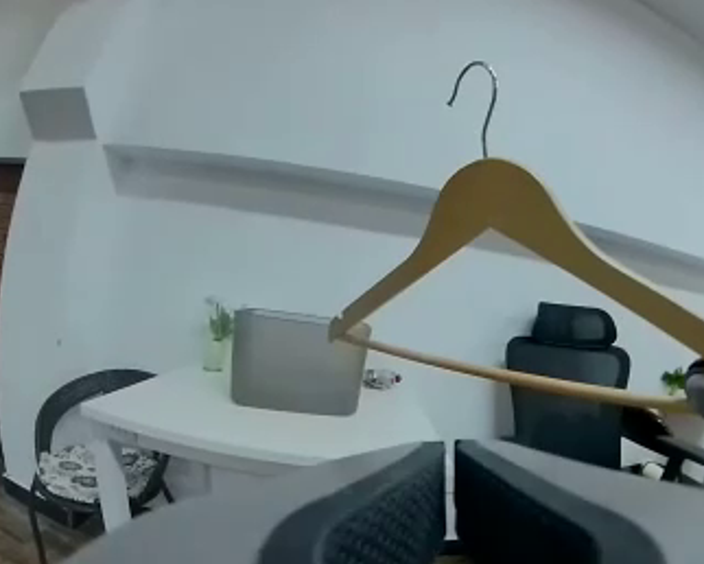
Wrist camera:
Would the spot at (643, 40) be farther from the viewpoint than the spot at (499, 186)? yes
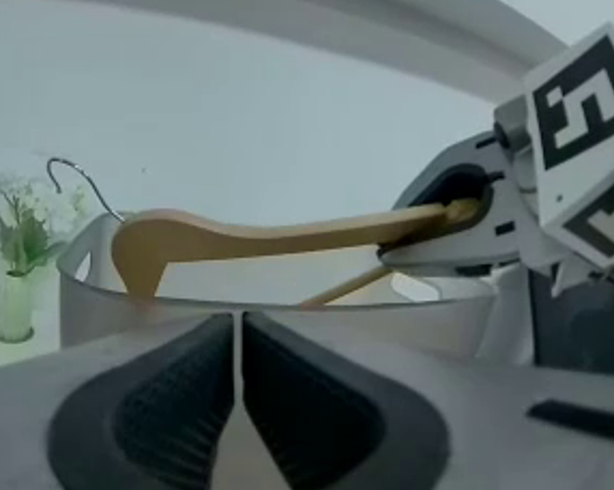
Would the spot at (125, 314) be farther from the viewpoint than the spot at (129, 142)? no
